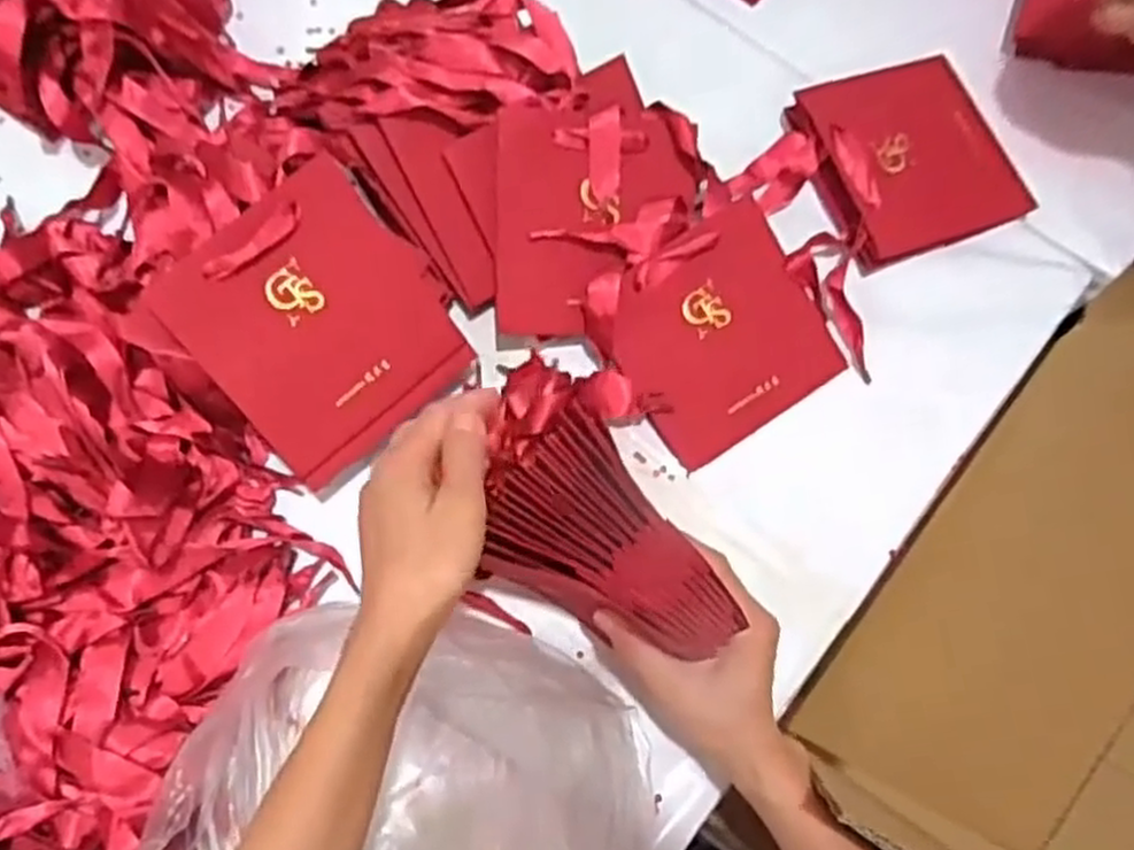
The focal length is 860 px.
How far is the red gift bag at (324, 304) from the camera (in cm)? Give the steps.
Edge pixels: (219, 231), (387, 438)
Actual size: about 16.7 cm
Apparent size = sqrt((387 - 219)^2 + (438 - 231)^2) = 267 px
Depth = focal length * actual size / apparent size = 860 * 16.7 / 267 = 53.8 cm
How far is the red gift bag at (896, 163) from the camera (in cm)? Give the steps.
Edge pixels: (868, 72), (946, 247)
Actual size: about 14.0 cm
Apparent size = sqrt((946 - 868)^2 + (247 - 72)^2) = 192 px
Depth = focal length * actual size / apparent size = 860 * 14.0 / 192 = 62.7 cm
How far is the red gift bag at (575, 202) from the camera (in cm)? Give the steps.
Edge pixels: (583, 103), (581, 338)
Actual size: about 15.9 cm
Apparent size = sqrt((583 - 581)^2 + (338 - 103)^2) = 235 px
Depth = focal length * actual size / apparent size = 860 * 15.9 / 235 = 58.2 cm
